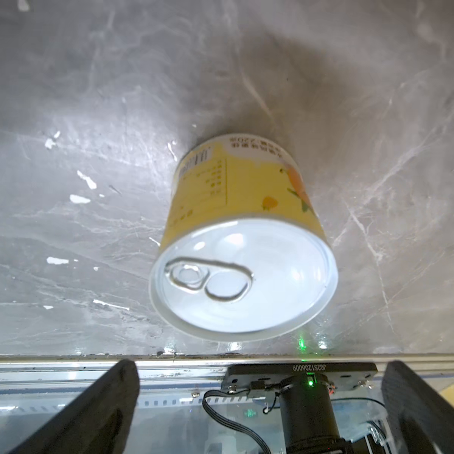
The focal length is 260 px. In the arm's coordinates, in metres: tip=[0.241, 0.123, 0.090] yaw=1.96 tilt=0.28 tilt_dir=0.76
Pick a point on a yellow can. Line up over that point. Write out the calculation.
Yellow can: at (243, 251)
Spot straight below the gripper: (250, 309)
Error right in the picture ≈ -0.002 m
Error up in the picture ≈ 0.033 m
Picture right, in the arm's axes = (cos(yaw), sin(yaw)) = (cos(1.96), sin(1.96)) = (-0.379, 0.925)
Picture up, in the arm's axes = (-sin(yaw), cos(yaw)) = (-0.925, -0.379)
Move = error right · picture right + error up · picture up = -0.002 · (-0.379, 0.925) + 0.033 · (-0.925, -0.379) = (-0.030, -0.014) m
Goal = tip + move = (0.241, 0.123) + (-0.030, -0.014) = (0.211, 0.109) m
Length of the move = √((-0.030)² + (-0.014)²) = 0.033 m
Already lined up (within 0.02 m)? 0.033 ≥ 0.02, so no
